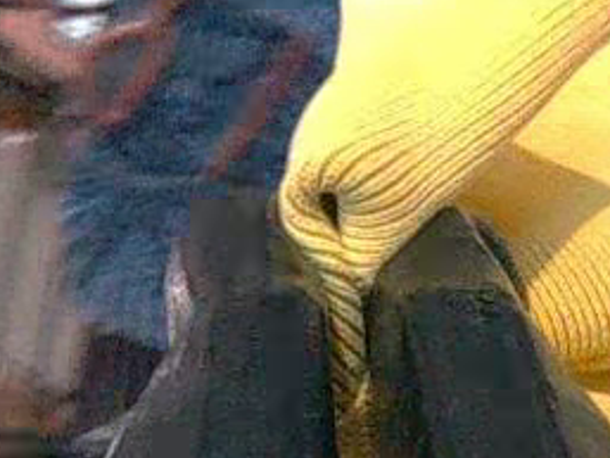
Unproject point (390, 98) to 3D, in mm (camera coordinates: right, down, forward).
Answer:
(7, -11, 80)

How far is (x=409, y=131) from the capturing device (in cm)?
7.8

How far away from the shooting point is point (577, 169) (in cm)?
10.8

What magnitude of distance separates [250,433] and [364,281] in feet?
0.065

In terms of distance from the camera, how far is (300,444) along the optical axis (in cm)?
6.3

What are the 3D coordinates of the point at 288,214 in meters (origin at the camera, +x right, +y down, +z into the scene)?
(-0.001, -0.001, 0.080)

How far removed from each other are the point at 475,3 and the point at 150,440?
0.047 meters

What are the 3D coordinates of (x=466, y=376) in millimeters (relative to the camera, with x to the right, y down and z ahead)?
(11, 10, 67)

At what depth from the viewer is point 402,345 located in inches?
2.78

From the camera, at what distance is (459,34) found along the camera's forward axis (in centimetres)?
8.3

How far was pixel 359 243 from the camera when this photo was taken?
79 millimetres

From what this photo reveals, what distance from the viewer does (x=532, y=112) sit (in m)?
0.083

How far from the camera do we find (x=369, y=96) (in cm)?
8.1

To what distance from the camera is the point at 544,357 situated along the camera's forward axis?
70 millimetres
